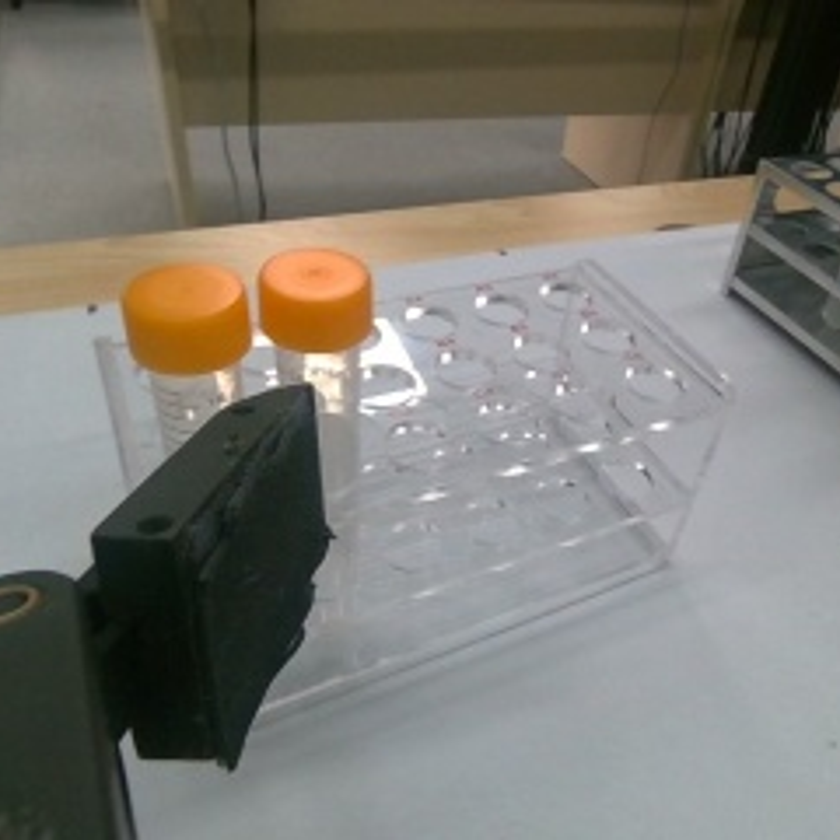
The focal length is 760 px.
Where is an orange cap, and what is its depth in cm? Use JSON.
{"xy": [316, 302], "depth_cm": 13.4}
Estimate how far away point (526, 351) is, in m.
0.221
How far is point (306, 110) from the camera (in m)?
1.438
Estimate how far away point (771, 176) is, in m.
0.360
